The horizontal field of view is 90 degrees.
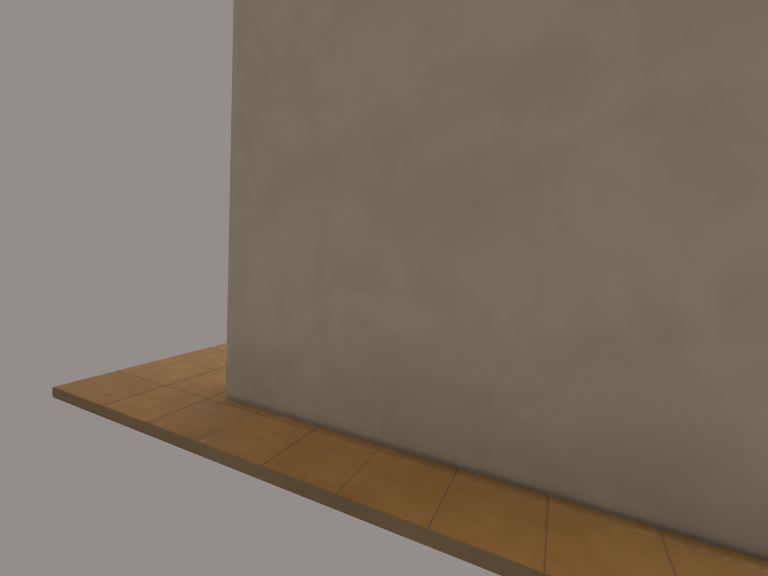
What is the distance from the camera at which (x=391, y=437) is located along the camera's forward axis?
1.476m

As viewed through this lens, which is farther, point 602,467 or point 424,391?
point 424,391

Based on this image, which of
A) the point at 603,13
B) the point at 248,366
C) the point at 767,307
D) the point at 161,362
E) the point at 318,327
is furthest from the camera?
the point at 161,362

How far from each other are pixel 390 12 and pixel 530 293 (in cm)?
109.8

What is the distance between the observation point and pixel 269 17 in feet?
5.173

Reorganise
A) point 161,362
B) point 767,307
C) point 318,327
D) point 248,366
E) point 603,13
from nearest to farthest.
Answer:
1. point 767,307
2. point 603,13
3. point 318,327
4. point 248,366
5. point 161,362

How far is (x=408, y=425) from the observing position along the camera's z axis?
1443 millimetres

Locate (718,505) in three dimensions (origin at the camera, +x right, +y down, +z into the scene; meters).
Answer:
(0.927, 0.603, 1.062)

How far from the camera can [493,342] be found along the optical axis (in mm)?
1289

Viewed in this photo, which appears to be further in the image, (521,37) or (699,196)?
(521,37)

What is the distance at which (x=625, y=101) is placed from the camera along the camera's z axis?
1087 millimetres

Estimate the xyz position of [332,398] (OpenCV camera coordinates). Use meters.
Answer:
(-0.212, 0.455, 1.579)

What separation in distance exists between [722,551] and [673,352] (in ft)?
1.817

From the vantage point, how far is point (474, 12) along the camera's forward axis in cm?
124.0

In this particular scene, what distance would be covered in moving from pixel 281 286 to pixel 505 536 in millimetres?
1196

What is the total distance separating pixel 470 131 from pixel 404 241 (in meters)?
0.428

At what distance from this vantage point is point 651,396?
111.0cm

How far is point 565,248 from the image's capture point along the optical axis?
3.862ft

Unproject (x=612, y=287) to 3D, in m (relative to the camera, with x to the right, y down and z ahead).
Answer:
(0.675, -0.001, 1.132)

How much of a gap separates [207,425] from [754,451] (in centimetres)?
180.1

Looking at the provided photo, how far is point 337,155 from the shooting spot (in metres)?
1.489

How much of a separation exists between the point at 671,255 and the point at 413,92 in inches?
37.69

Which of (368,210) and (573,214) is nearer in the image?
(573,214)
